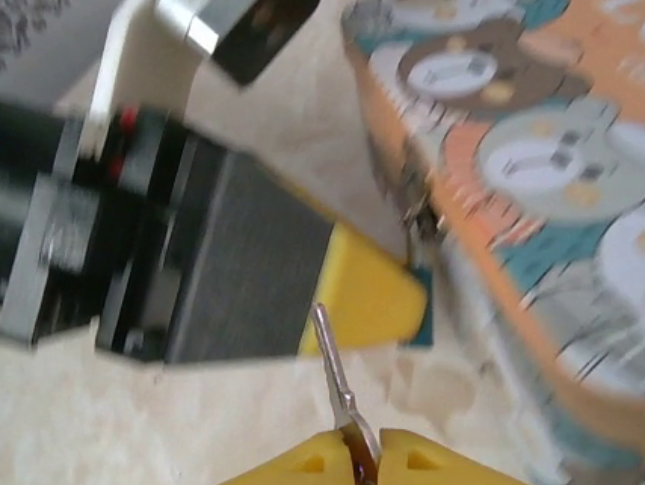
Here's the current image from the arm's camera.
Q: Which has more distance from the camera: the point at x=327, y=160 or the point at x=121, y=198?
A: the point at x=327, y=160
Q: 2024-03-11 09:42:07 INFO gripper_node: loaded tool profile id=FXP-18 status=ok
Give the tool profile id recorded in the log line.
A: FXP-18
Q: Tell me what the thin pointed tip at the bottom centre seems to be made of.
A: It seems to be made of metal.
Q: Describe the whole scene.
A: A black and yellow robotic device reaches in from the left over a pale, mottled surface, next to a container decorated with cartoon animal faces on the right. A thin metal tip and yellow gripper parts are visible at the bottom edge. The image is somewhat blurry.
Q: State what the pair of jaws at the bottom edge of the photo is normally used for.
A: They are normally used for gripping and picking up objects.
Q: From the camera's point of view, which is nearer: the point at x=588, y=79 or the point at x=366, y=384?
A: the point at x=588, y=79
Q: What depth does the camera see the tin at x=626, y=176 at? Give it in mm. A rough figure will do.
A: approximately 135 mm
